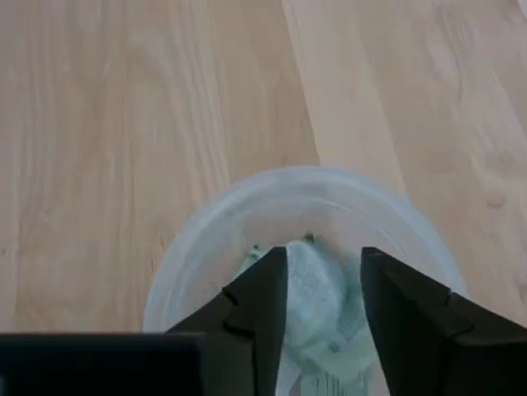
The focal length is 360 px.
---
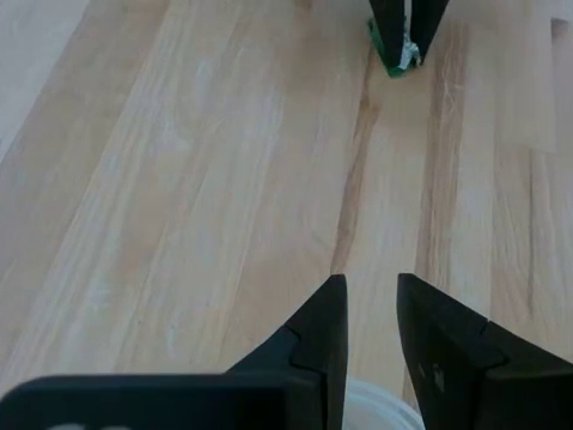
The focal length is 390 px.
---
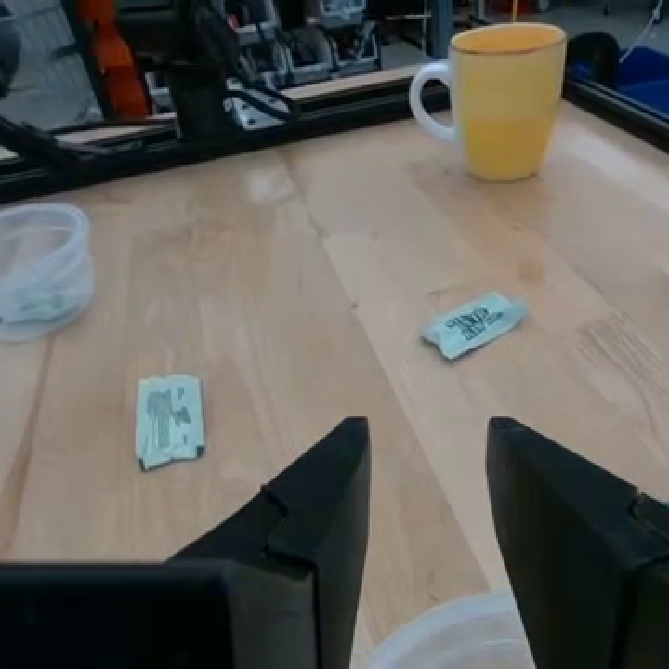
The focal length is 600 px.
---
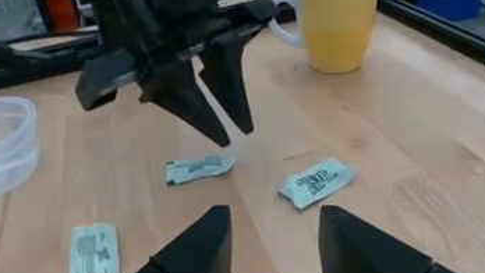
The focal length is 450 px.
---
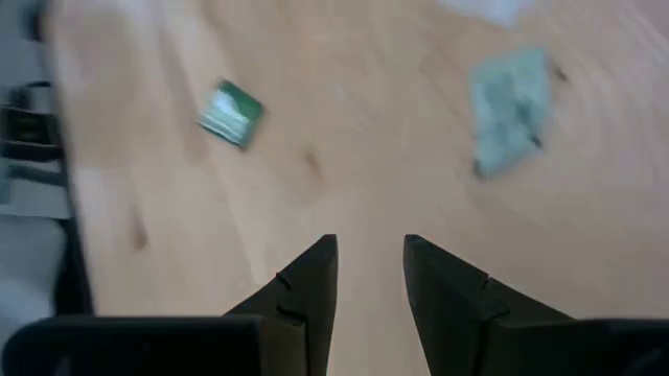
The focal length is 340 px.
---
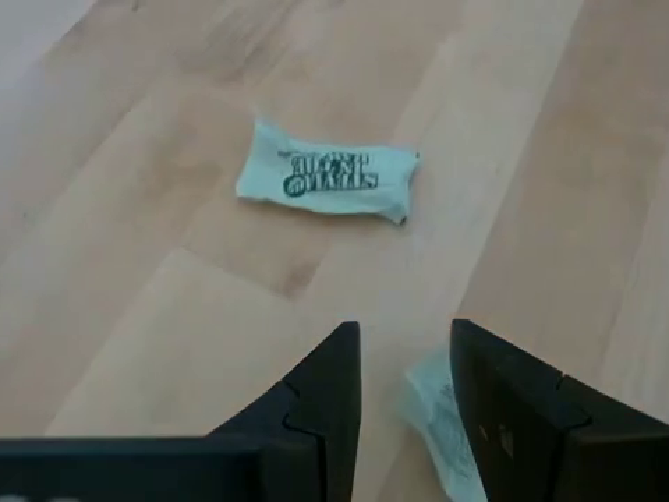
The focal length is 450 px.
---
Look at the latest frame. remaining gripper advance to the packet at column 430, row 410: 0.3 in
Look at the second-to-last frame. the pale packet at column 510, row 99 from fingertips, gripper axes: 2.7 in right, then 1.6 in up, then 2.4 in forward
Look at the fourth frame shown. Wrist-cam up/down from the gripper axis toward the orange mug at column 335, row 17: up
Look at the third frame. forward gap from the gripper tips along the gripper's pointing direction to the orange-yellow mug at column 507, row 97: 14.4 in
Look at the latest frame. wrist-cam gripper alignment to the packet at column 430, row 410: 0.4 in right, then 1.2 in down
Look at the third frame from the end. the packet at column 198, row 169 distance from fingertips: 10.7 in
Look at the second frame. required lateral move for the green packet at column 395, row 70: right
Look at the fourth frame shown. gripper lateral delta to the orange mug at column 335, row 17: 3.7 in right
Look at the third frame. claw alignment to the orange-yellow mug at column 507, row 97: 3.5 in right, then 2.6 in up
